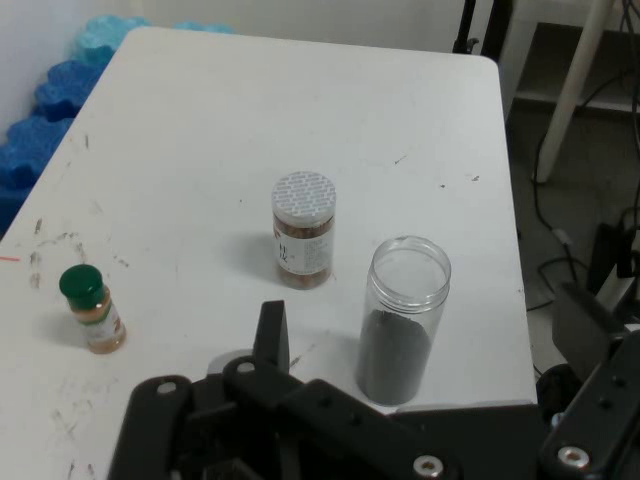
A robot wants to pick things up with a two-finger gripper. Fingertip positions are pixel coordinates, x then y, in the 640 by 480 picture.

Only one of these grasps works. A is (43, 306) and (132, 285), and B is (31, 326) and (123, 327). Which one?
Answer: A

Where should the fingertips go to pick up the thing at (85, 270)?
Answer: [[56, 312], [119, 285]]

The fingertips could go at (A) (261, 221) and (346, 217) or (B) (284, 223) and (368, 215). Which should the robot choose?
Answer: A

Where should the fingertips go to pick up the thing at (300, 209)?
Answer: [[262, 214], [345, 214]]

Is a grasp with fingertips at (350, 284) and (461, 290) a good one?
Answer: Yes

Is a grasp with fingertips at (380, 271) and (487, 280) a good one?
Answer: No

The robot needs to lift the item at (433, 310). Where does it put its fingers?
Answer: [[355, 278], [459, 301]]

